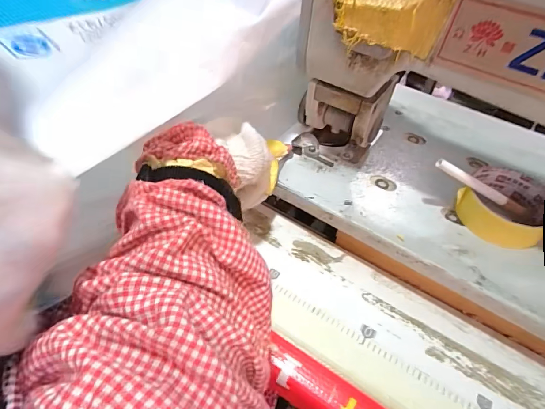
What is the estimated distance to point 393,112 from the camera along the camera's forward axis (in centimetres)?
45.9

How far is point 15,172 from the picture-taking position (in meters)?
0.124

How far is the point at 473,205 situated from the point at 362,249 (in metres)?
0.111

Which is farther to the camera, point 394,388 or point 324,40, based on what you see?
point 324,40

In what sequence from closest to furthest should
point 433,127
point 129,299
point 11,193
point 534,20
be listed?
point 11,193
point 129,299
point 534,20
point 433,127

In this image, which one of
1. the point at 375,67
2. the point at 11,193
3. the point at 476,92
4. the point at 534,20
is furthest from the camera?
the point at 375,67

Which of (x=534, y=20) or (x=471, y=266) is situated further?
(x=471, y=266)

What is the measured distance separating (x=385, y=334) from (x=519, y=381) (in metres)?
0.113

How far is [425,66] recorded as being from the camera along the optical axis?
0.267 metres

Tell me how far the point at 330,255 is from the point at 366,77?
0.578 feet

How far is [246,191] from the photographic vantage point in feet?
0.984

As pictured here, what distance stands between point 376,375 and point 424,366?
0.045 meters

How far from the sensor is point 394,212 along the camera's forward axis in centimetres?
33.8

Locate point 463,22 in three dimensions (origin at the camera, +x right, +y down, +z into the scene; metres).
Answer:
(0.131, -0.125, 0.238)

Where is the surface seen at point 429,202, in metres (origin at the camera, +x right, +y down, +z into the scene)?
(0.160, -0.002, 0.350)

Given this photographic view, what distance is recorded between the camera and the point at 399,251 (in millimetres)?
313

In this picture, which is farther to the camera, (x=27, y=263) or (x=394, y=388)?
(x=394, y=388)

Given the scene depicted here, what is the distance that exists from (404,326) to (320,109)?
0.234 metres

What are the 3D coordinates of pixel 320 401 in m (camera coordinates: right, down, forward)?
(0.038, 0.154, 0.271)

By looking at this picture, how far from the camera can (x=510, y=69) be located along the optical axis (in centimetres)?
23.7

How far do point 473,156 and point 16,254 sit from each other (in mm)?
438

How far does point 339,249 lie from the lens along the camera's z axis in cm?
36.8

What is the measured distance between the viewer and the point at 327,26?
29.7cm
